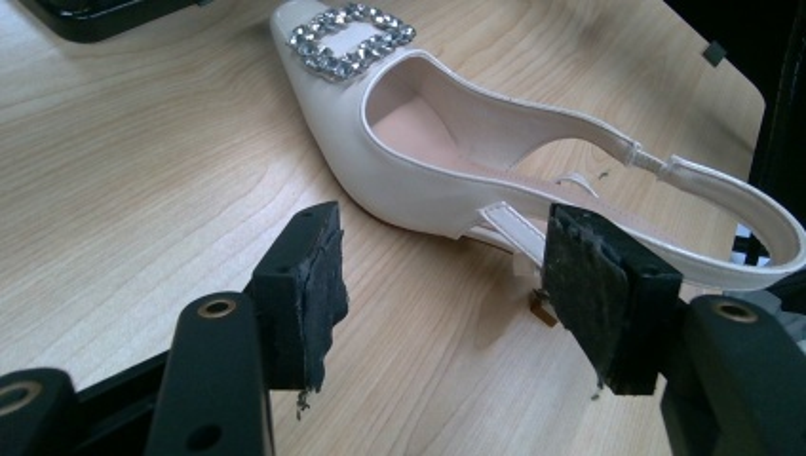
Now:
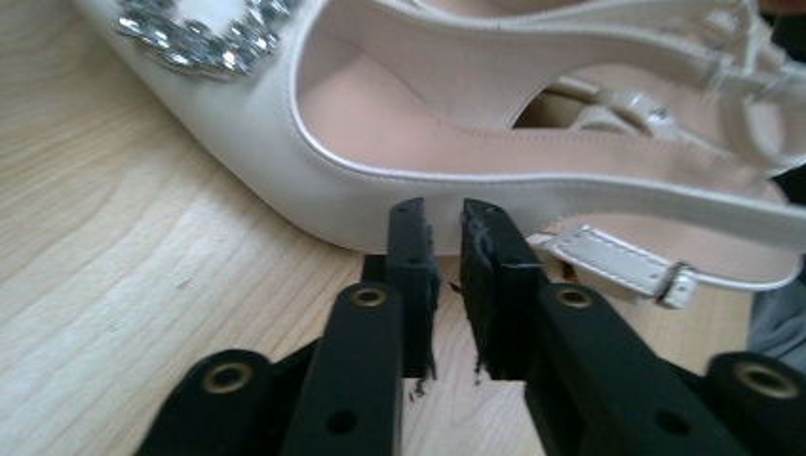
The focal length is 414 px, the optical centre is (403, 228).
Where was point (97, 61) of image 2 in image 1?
[253, 96]
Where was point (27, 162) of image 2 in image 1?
[217, 155]
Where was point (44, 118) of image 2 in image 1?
[225, 130]
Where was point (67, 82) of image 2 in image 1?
[237, 109]
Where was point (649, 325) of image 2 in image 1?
hidden
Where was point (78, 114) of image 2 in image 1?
[243, 128]
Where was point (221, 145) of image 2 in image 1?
[333, 149]
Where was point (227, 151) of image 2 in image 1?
[336, 153]
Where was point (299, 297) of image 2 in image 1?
[374, 251]
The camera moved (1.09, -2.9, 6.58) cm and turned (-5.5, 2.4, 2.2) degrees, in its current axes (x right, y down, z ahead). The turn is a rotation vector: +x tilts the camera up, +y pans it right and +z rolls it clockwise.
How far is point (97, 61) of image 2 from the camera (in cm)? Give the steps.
Match in image 1: (253, 96)
Lens distortion: small
Without the rotation = (253, 96) rotated by (5.5, -2.4, -2.2) degrees = (221, 55)
Disparity in x = 221 - 97 = 124 px
Pixels from centre = 221 - 403 = -182 px
Depth = (focal length * move right - pixels from centre * move ahead) / disparity = (414 * 1.09 - (-182) * 6.58) / 124 = (451.26 - (-1197.56)) / 124 = 1648.82 / 124 = 13.3 cm
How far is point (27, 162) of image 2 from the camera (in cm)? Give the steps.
Match in image 1: (217, 155)
Lens distortion: small
Without the rotation = (217, 155) rotated by (5.5, -2.4, -2.2) degrees = (188, 119)
Disparity in x = 188 - 27 = 161 px
Pixels from centre = 188 - 403 = -215 px
Depth = (focal length * move right - pixels from centre * move ahead) / disparity = (414 * 1.09 - (-215) * 6.58) / 161 = (451.26 - (-1414.7)) / 161 = 1865.96 / 161 = 11.6 cm
